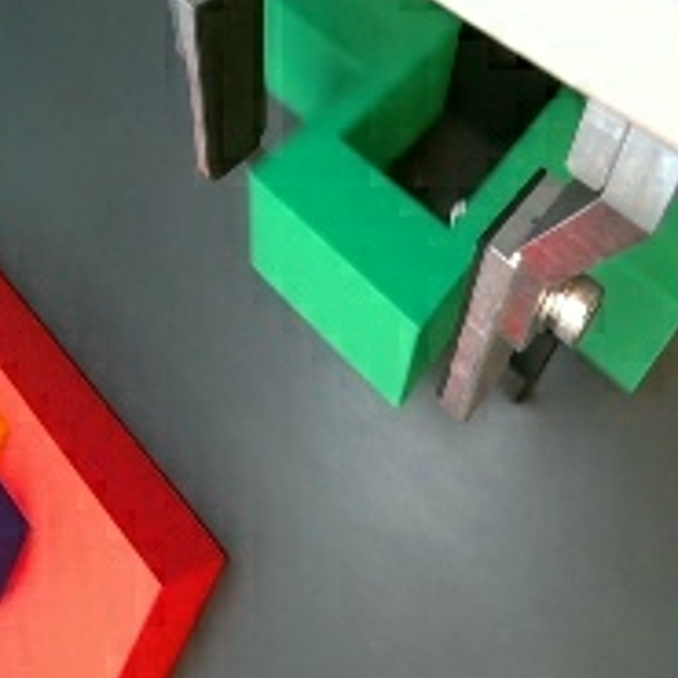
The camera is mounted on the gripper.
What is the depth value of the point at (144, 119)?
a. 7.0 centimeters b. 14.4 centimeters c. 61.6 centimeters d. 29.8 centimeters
d
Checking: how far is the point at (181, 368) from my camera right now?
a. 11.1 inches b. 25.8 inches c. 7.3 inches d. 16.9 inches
a
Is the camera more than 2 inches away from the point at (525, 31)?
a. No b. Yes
b
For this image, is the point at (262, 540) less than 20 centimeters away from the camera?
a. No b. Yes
a
